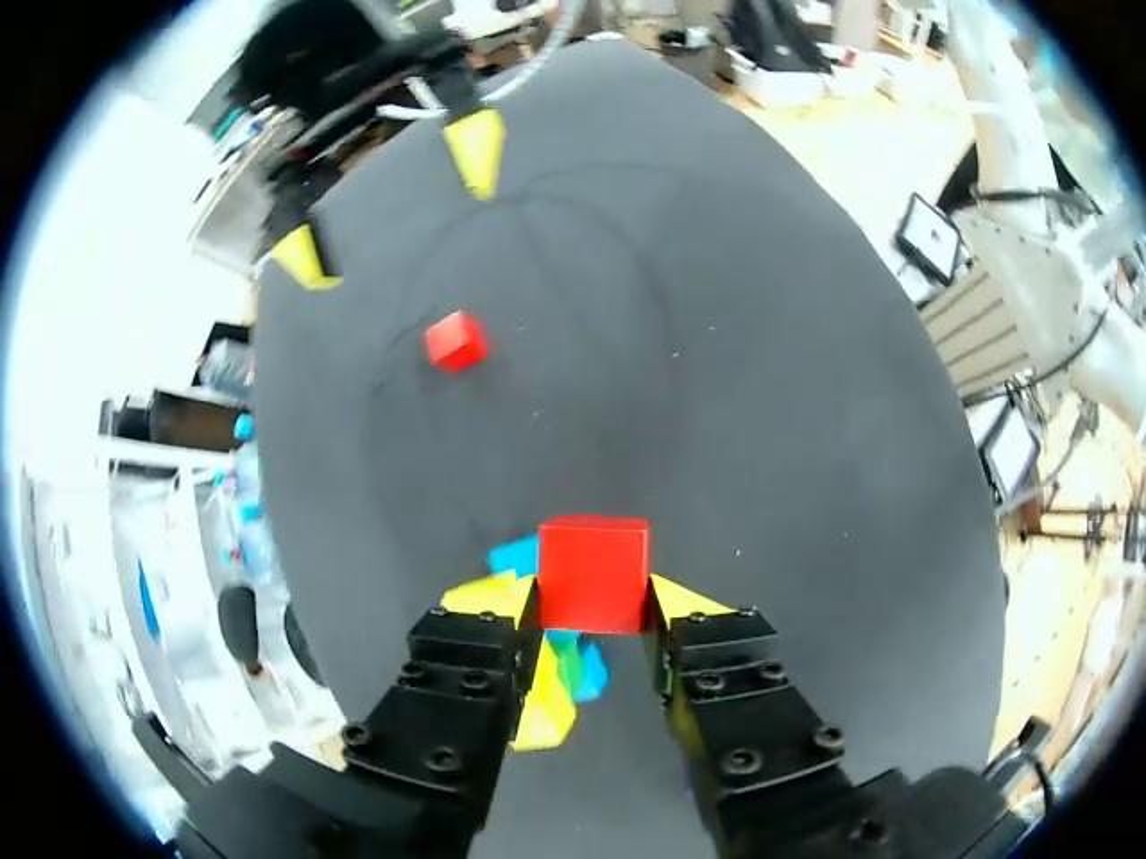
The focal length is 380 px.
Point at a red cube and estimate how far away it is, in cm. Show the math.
Pixel: (591, 555)
Endpoints: (539, 572), (647, 576)
Size in pixels = √((647 - 539)² + (576 - 572)²) = 108 px
True size ≈ 3.2 cm
Distance from the camera = focal length × true size / size in pixels = 380 × 3.2 / 108 = 11.3 cm
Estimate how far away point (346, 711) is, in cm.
27.5
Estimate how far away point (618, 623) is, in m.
0.10
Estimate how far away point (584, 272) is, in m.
0.27
